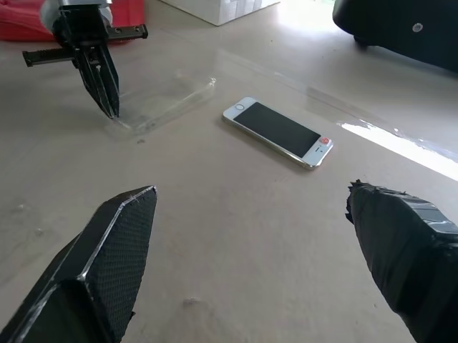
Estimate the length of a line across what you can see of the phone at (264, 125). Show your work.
Physical span ≈ 11.7 cm
Opposite edges: (230, 107), (324, 157)
Apparent span = sqrt((324 - 230)^2 + (157 - 107)^2) = 106 px
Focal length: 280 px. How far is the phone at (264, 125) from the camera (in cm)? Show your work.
Distance = focal length * physical span / apparent span = 280 * 11.7 / 106 = 30.9 cm
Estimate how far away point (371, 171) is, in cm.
27.6
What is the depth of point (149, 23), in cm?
46.0
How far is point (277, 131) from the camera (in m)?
0.301
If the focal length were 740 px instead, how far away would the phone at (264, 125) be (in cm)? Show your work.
Distance = focal length * physical span / apparent span = 740 * 11.7 / 106 = 81.7 cm
